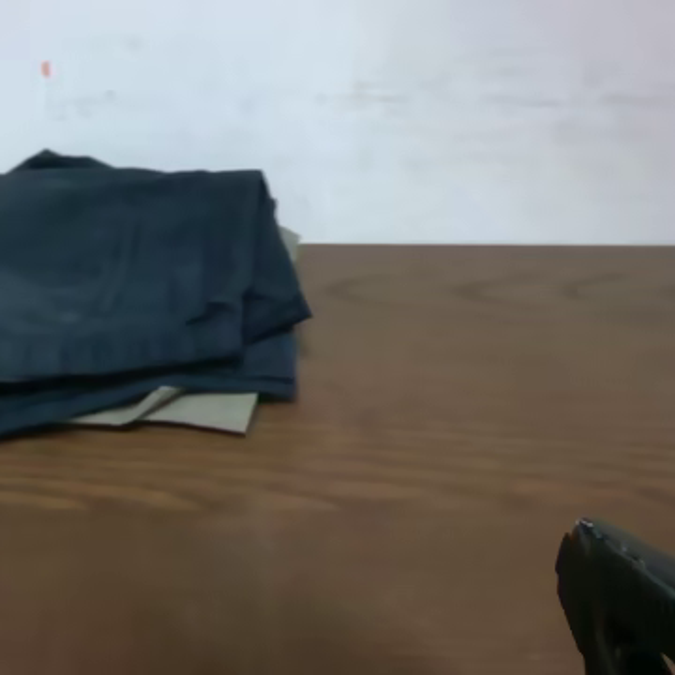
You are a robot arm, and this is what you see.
left or right for the dark garment located at x=102, y=289 Answer: Left
Along the line the hand is pointing, how far ahead of the fingertips does the dark garment located at x=102, y=289 lie (centimetres)? Roughly is fine. Spell it out. Answer: Twenty-nine centimetres
